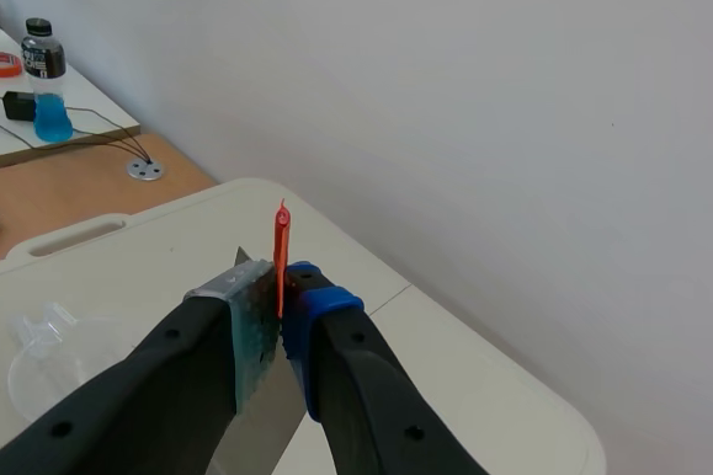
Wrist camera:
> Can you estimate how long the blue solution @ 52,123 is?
92 mm
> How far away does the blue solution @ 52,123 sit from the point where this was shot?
953 mm
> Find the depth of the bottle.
837 mm
